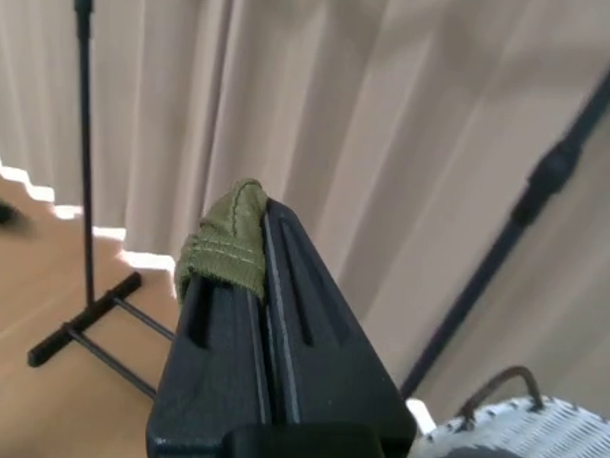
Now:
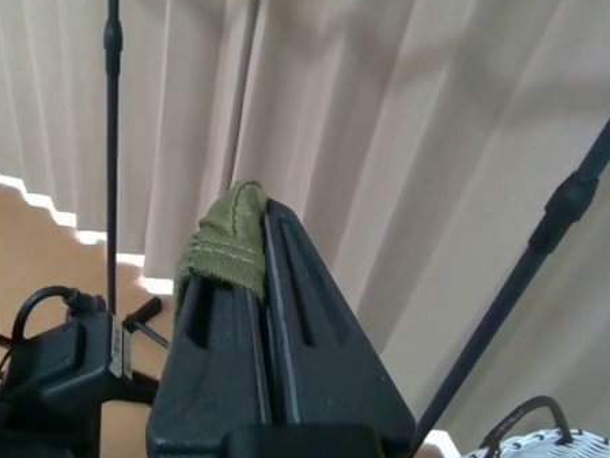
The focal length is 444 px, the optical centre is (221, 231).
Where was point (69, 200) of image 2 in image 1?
[45, 174]
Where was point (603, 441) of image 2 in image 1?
[572, 407]
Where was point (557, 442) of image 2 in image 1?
[530, 409]
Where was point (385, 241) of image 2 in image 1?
[366, 215]
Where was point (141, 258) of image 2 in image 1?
[122, 232]
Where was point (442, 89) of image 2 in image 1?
[426, 58]
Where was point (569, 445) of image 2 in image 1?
[541, 412]
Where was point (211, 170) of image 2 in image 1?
[190, 143]
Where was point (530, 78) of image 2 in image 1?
[515, 46]
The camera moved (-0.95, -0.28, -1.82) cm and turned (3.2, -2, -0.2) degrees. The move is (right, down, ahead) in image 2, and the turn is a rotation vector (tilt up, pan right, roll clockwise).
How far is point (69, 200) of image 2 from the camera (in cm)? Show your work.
Match in image 1: (45, 174)
Lens distortion: small
Without the rotation = (45, 174) rotated by (-3.2, 2, 0.2) degrees = (64, 199)
Shift in x = 64 - 69 = -5 px, too small to triangulate
Depth ≈ 146.1 cm
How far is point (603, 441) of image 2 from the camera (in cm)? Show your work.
Match in image 1: (572, 407)
Lens distortion: small
Without the rotation = (572, 407) rotated by (-3.2, 2, 0.2) degrees = (606, 443)
Shift in x = 606 - 603 = 3 px, too small to triangulate
Depth ≈ 64.2 cm
